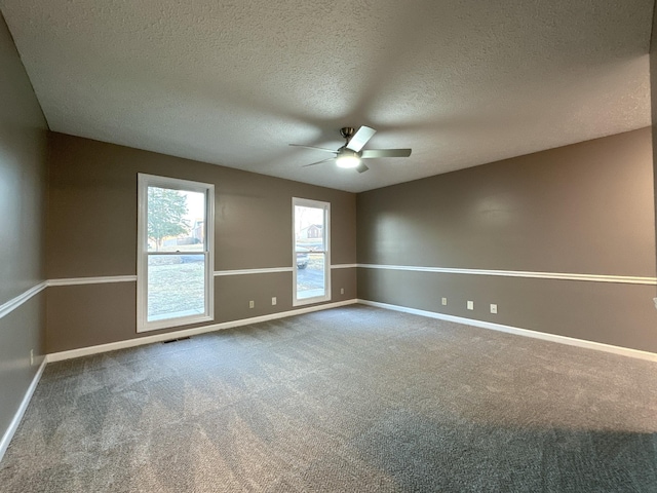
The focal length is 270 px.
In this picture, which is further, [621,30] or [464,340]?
[464,340]

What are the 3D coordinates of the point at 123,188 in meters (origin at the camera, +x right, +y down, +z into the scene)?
(-2.56, -0.73, 3.42)

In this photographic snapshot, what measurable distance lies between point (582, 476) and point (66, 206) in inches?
192

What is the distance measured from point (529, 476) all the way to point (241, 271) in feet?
13.1

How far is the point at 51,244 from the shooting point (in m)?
2.99

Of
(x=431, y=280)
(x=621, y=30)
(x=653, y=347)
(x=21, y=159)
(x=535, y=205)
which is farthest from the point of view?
(x=431, y=280)

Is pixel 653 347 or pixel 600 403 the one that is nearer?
pixel 600 403

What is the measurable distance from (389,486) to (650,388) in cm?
259

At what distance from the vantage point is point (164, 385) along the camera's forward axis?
243 centimetres

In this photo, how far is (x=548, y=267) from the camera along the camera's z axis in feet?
11.9

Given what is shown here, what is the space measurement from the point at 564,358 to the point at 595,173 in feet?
7.25

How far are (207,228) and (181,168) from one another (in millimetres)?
904

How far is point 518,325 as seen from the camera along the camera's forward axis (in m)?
3.86

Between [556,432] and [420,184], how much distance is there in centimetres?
402

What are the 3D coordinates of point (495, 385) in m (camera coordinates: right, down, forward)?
(1.46, 1.22, 2.39)

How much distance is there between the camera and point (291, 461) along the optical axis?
1.55m

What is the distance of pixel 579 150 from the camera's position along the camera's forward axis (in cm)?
337

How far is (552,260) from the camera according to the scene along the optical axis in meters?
3.59

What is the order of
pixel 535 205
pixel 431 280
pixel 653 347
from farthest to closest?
pixel 431 280, pixel 535 205, pixel 653 347

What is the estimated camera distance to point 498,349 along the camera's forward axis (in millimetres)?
3244

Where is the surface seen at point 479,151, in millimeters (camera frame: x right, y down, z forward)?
(2020, -1267, 3641)

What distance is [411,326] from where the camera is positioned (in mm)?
4250

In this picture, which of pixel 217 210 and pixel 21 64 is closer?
pixel 21 64
